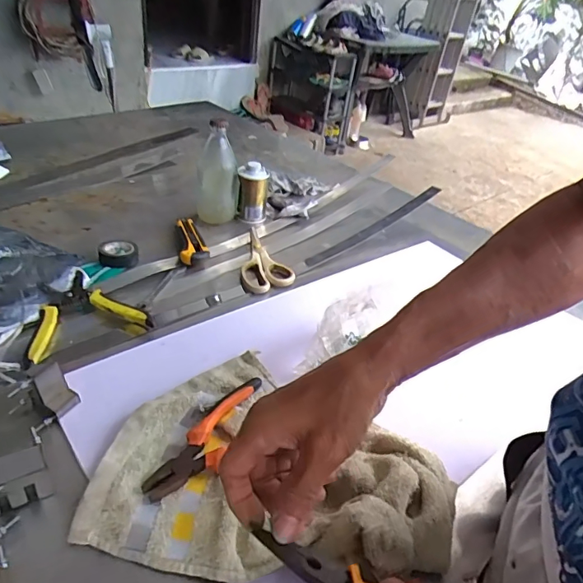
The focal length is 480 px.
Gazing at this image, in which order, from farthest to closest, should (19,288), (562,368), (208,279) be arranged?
(562,368)
(208,279)
(19,288)

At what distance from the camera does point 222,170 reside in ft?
2.63

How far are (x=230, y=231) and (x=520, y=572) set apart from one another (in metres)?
0.63

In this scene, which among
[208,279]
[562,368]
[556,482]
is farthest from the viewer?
[562,368]

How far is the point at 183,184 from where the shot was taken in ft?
3.12

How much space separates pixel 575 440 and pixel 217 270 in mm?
524

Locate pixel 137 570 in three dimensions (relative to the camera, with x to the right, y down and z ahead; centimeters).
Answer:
(-11.9, 21.5, 36.6)

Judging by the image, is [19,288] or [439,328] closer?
[439,328]

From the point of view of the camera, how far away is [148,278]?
2.201 feet

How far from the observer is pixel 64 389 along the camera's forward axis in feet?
1.55

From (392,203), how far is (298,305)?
0.40 m

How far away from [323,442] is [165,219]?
606mm

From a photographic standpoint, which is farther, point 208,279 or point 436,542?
point 208,279

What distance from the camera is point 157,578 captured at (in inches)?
14.33

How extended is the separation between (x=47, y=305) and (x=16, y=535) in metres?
0.28

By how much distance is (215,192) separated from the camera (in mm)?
815

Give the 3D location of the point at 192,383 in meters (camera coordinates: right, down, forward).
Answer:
(-0.107, 0.099, 0.513)

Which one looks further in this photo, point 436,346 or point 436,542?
point 436,542

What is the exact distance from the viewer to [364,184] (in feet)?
3.11

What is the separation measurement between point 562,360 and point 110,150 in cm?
97.4

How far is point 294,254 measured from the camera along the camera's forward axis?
2.561 ft

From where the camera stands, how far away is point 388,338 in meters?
0.32

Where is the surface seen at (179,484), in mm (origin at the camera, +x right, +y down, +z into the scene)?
(-97, 169, 415)
